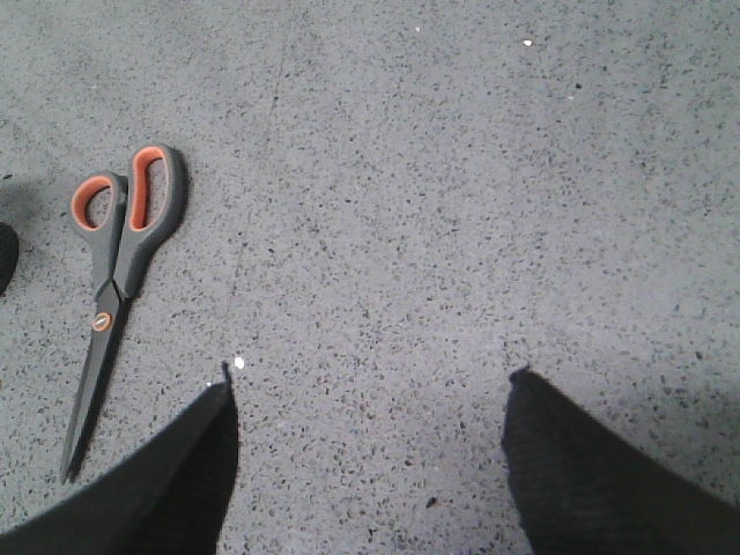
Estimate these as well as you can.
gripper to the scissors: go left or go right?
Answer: left
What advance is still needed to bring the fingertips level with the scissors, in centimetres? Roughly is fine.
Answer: 21 cm
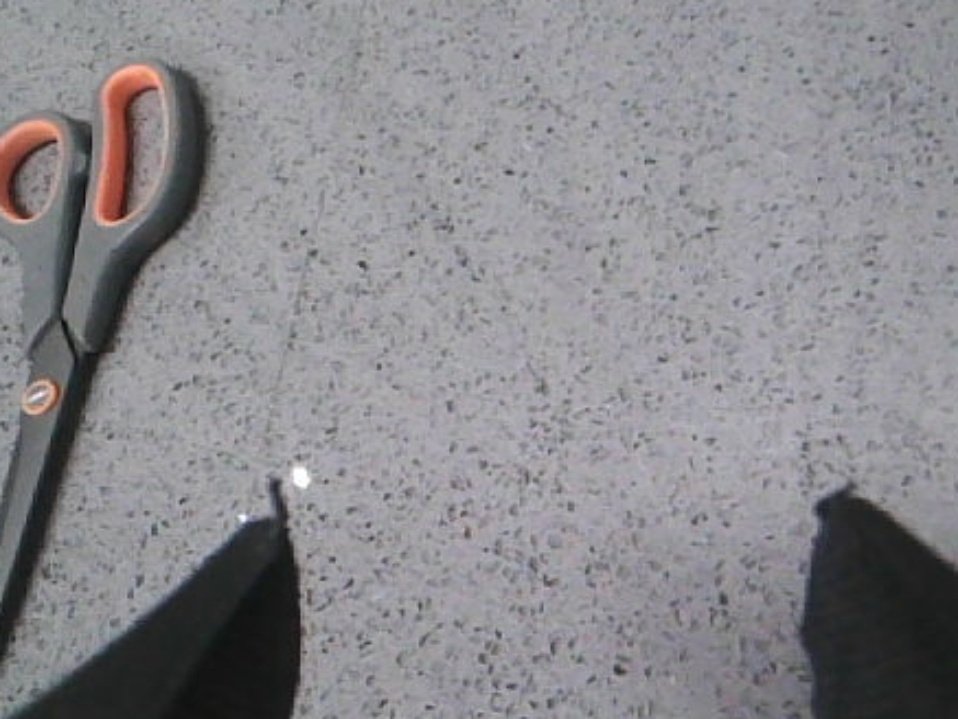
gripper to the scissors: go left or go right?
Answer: left
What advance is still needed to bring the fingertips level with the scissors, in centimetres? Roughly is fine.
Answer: 21 cm
